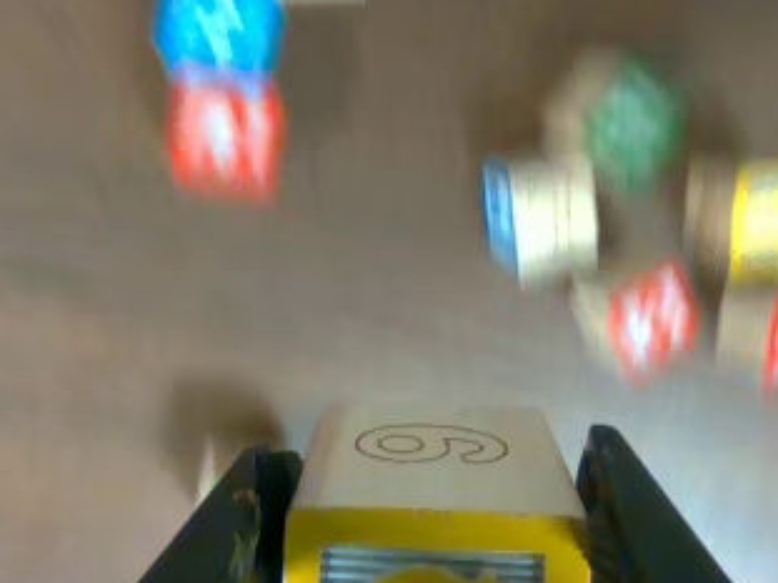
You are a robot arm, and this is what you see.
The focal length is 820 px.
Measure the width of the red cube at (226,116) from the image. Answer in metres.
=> 0.032
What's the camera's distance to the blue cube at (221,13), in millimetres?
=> 235
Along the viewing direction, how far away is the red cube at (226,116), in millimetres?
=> 241
